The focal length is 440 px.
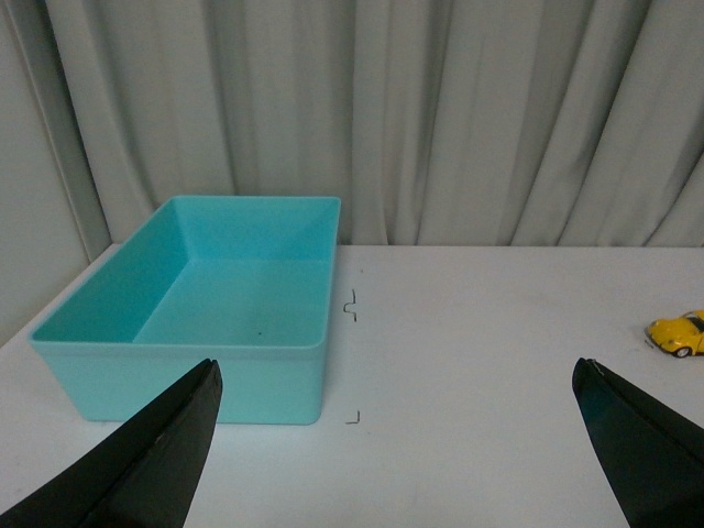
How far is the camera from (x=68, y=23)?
474 millimetres

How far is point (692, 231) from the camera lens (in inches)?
24.94

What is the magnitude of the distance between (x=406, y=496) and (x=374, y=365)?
0.146m

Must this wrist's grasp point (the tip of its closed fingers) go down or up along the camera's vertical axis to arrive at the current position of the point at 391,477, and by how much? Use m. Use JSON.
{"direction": "down", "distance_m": 0.149}

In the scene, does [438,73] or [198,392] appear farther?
[438,73]

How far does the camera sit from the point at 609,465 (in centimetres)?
8.9

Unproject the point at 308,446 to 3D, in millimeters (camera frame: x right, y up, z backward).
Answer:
(-38, -154, -384)

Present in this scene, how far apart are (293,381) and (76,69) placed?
0.443 metres

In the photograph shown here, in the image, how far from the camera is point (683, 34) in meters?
0.491

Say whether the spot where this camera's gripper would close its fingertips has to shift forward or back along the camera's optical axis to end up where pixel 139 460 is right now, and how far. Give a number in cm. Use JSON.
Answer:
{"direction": "back", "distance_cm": 3.3}

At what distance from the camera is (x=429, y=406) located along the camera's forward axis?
42.4cm

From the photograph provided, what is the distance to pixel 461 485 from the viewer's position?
0.355 meters

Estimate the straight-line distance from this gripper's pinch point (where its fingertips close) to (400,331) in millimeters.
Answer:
431

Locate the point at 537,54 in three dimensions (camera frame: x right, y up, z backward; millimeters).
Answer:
(220, 256, -516)

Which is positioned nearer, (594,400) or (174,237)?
(594,400)

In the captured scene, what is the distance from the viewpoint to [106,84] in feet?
1.660

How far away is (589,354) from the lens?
0.496 meters

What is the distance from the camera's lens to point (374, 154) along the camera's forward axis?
0.551 metres

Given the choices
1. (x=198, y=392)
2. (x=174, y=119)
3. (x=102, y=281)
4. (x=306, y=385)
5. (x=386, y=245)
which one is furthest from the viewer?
(x=386, y=245)

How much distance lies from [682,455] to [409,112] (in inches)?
20.30

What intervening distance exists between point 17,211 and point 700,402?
78.1 centimetres

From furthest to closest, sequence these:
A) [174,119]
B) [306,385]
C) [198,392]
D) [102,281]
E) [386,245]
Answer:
[386,245] → [174,119] → [102,281] → [306,385] → [198,392]

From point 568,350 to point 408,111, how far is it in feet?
1.112

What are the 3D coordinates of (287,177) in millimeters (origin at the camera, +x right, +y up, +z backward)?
(-85, 123, -581)

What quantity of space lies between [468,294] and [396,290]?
0.100m

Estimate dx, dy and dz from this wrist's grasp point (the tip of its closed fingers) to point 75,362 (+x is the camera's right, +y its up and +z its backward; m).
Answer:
(-0.224, -0.050, -0.237)

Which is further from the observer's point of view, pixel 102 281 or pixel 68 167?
pixel 68 167
